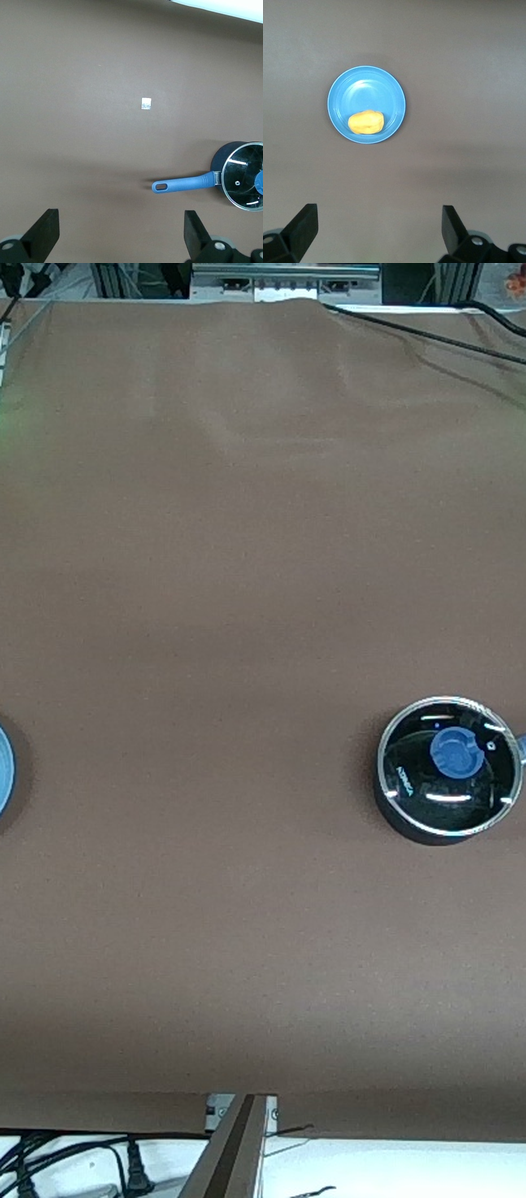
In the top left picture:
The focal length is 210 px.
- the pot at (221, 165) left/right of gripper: Right
